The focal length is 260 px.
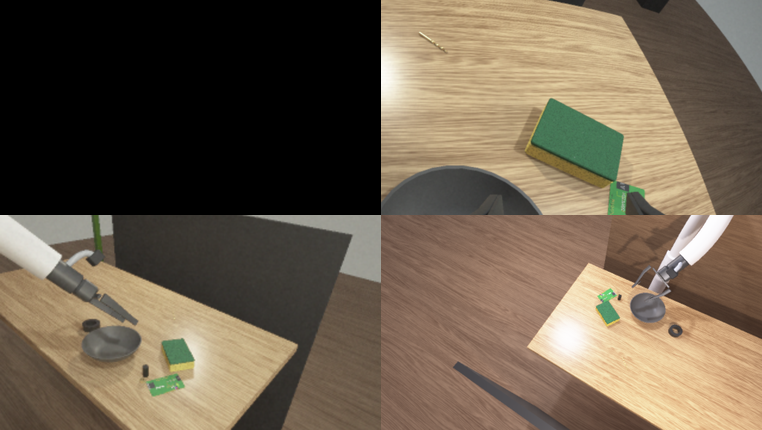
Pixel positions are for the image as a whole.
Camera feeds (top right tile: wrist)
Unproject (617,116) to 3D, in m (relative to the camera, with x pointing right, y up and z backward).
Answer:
(0.067, -0.013, -0.383)

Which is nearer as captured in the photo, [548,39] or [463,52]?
[463,52]

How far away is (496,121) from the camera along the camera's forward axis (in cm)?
29.6

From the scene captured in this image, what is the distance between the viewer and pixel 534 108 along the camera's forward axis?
329mm

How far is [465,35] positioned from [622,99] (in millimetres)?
260

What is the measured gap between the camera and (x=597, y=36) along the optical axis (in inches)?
19.20

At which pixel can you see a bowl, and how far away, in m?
(448, 204), 0.211 m

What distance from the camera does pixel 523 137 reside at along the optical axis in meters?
0.30

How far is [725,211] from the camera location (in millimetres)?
1720

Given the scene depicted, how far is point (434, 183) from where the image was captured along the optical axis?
0.20 m

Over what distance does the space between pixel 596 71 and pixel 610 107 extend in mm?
71

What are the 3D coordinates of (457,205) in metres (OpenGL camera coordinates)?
(-0.105, -0.091, -0.216)

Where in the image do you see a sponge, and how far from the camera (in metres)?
(576, 144), 0.286 metres

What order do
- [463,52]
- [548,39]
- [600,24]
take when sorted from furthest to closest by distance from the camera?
[600,24], [548,39], [463,52]

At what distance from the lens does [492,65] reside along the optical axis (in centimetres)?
34.0

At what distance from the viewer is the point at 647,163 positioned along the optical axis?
14.02 inches

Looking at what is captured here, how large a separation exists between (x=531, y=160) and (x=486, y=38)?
196 mm

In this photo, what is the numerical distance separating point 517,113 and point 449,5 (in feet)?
0.75
